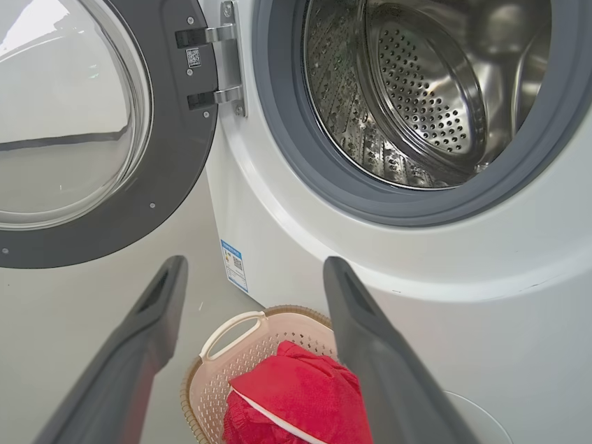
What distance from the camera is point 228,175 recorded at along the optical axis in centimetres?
56.5

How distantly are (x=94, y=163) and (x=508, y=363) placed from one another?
51.5 centimetres

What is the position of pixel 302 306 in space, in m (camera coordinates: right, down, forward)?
(0.007, 0.129, 0.529)

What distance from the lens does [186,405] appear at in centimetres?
41.1

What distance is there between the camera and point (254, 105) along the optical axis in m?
0.477

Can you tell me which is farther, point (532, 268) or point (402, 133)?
point (402, 133)

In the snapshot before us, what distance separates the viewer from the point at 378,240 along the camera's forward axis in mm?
436

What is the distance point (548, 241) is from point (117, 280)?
81.7 cm

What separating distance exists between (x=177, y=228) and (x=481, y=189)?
824 millimetres

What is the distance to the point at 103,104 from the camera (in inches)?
14.62

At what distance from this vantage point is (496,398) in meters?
0.393

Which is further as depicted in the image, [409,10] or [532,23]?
[409,10]

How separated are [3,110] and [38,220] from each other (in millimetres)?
156

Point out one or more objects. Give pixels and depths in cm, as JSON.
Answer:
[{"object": "basket", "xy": [203, 387], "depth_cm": 45.6}, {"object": "clothes", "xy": [300, 394], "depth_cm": 43.9}]

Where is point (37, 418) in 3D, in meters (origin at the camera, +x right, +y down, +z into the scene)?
(-0.428, 0.330, 0.508)

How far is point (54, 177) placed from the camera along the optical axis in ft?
1.273

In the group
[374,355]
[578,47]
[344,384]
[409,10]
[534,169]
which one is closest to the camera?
[374,355]

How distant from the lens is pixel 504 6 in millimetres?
535
